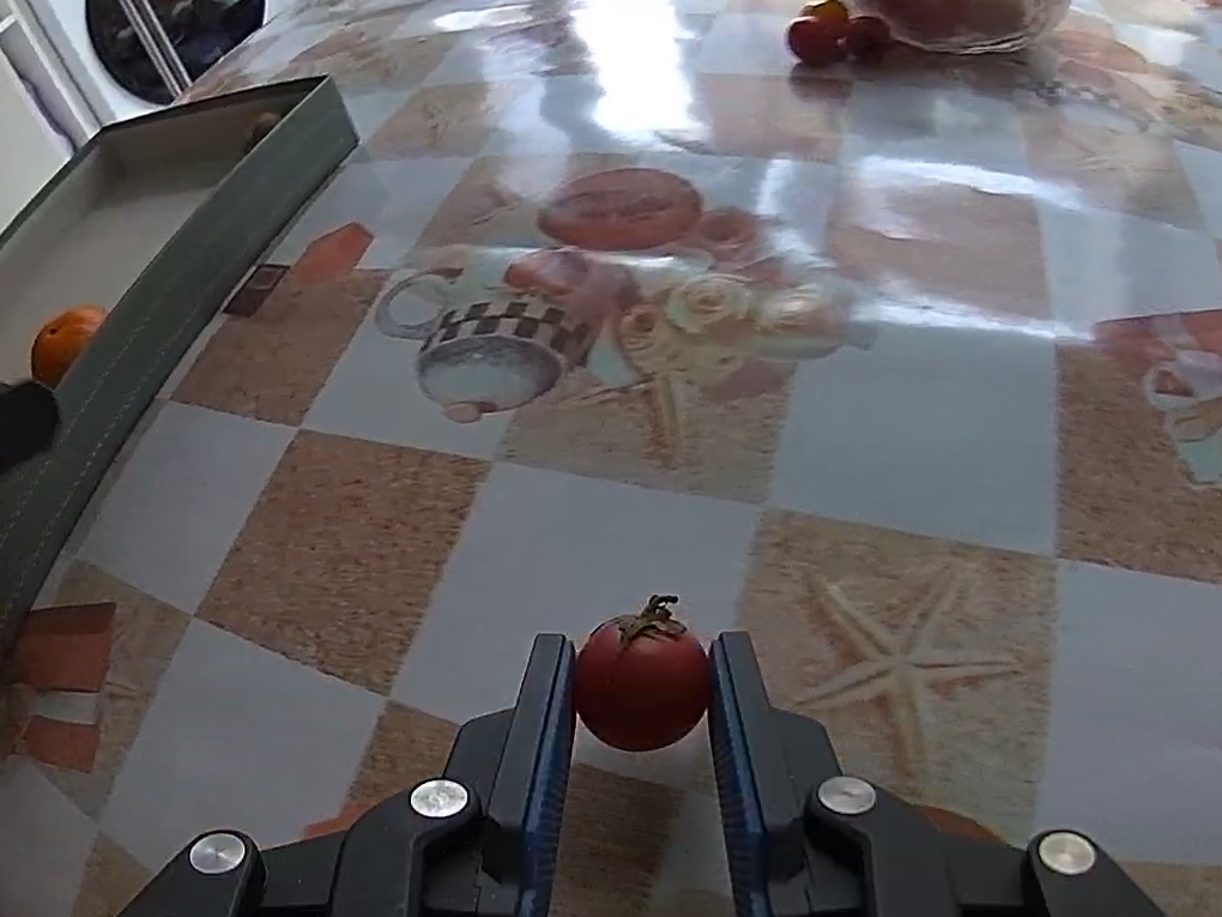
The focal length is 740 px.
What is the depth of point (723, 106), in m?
0.25
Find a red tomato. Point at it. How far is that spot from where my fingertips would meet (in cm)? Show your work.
Where the fingertips would meet: pixel (643, 677), depth ~ 12.9 cm
Red tomato: pixel (641, 689), depth ~ 10.9 cm
Forward = object depth - fingertip depth = 10.9 - 12.9 = -2.0 cm
Right of the fingertips ~ 0.0 cm
Down from the fingertips ~ -0.4 cm
Distance = sqrt(forward**2 + right**2 + down**2) = sqrt((-2.0)**2 + 0.0**2 + (-0.4)**2) = 2.0 cm
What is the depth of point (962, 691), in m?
0.13
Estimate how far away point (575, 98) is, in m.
0.27
